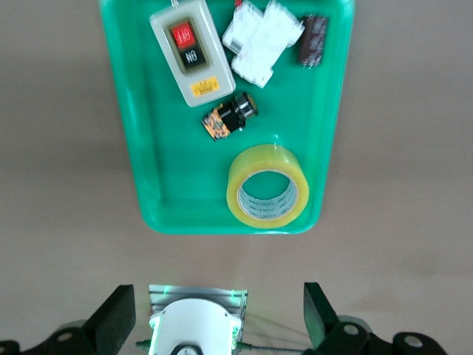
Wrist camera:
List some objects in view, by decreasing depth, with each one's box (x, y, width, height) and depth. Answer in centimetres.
1. green plastic tray: [100, 0, 255, 234], 42.2 cm
2. yellow tape roll: [227, 144, 82, 85], 41.0 cm
3. dark brown electronic component: [298, 16, 30, 51], 31.1 cm
4. grey push button box: [150, 0, 86, 107], 28.5 cm

